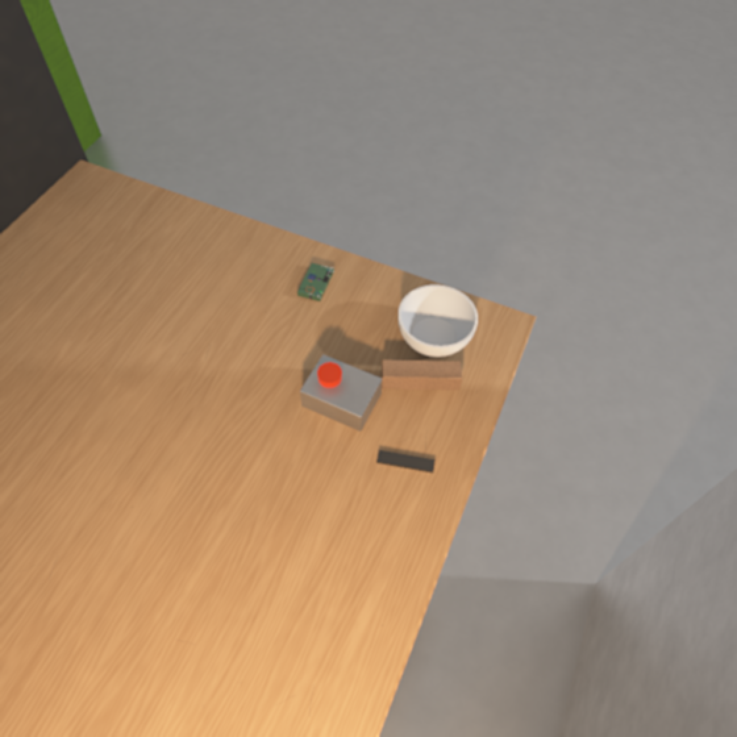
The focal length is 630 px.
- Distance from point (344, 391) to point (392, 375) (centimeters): 6.2
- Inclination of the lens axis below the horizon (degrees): 57
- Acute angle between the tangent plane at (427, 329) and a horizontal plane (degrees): 0
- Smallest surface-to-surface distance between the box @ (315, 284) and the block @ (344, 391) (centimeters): 10.5
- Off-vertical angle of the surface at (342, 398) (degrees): 90
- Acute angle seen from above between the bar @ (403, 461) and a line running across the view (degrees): 11
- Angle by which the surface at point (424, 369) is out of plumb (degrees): 90
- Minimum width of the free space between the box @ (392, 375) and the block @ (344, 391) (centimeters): 0.6
